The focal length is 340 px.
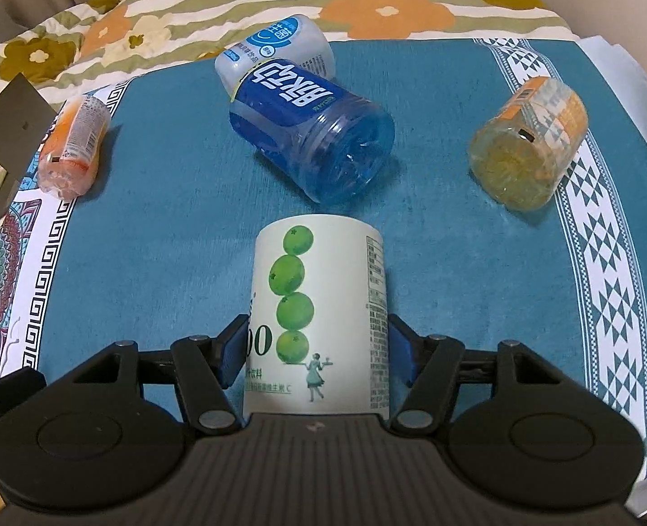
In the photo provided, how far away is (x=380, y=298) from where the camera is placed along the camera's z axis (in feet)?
0.406

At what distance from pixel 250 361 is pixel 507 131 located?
16.7 centimetres

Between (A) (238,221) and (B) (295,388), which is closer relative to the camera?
(B) (295,388)

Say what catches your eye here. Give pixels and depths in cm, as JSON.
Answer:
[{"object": "blue plastic bottle", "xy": [309, 130], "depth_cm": 15.5}]

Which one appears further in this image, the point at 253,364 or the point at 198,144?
the point at 198,144

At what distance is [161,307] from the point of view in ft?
0.643

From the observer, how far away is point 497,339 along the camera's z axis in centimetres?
16.5

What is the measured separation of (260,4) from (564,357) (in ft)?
2.889

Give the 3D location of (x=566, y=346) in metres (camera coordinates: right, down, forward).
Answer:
(0.142, 0.051, 0.155)

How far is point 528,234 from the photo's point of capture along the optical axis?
18.3 centimetres

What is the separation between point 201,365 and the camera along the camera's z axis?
0.080m

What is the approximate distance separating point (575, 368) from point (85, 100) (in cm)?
42.8

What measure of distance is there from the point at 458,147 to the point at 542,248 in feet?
0.293

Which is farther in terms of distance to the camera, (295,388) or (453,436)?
(295,388)

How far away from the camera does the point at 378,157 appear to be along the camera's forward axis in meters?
0.184

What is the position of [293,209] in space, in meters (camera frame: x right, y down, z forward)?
(-0.019, -0.033, 0.207)

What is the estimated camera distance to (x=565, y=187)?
0.190m

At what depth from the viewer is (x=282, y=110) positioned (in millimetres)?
162
